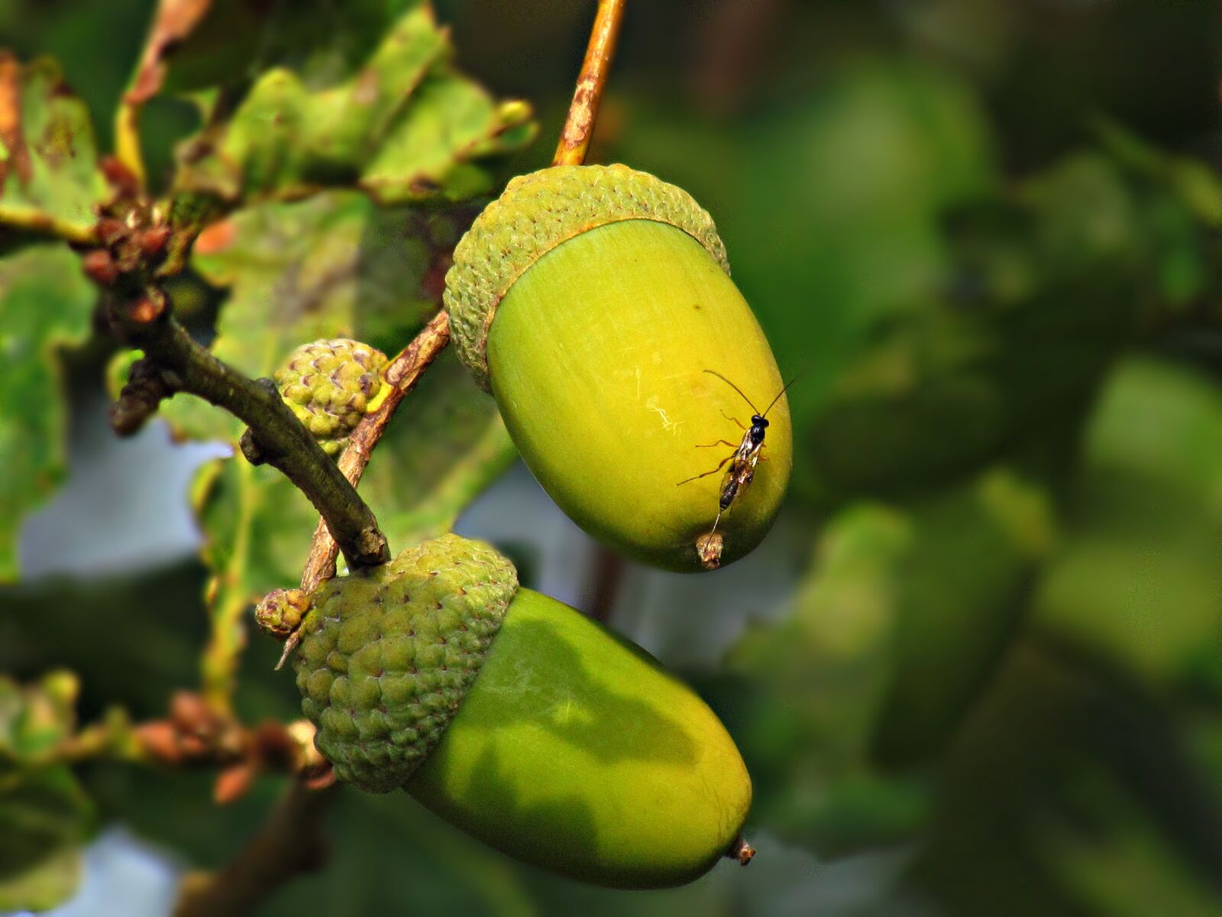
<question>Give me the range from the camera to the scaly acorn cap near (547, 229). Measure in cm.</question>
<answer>10.8</answer>
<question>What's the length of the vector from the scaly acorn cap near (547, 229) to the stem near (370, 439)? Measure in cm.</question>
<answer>1.8</answer>
